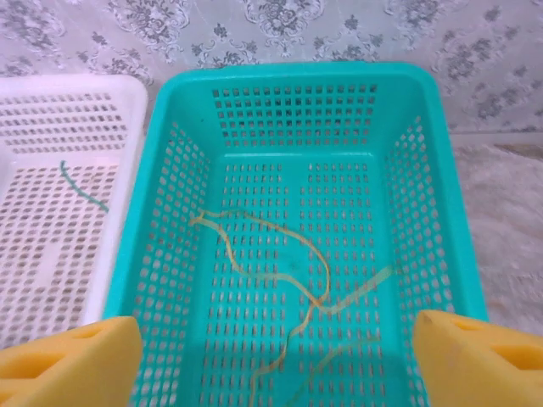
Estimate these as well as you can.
Relative to the camera, the point at (235, 186) sits at a depth of 0.386 m.
Relative to the camera, the teal basket located at (297, 74) sits at a depth of 0.318 m.
The camera sees the point at (157, 224) at a depth of 0.288 m.
The range from the camera to the point at (469, 389) is 0.069 m.
In camera coordinates, the point at (492, 379) has a depth of 0.062 m.
The distance from the camera to the point at (85, 34) is 0.302 m.
The camera is separated from the point at (235, 368) by 0.306 m.
The point at (377, 25) sits 0.287 m from the camera.
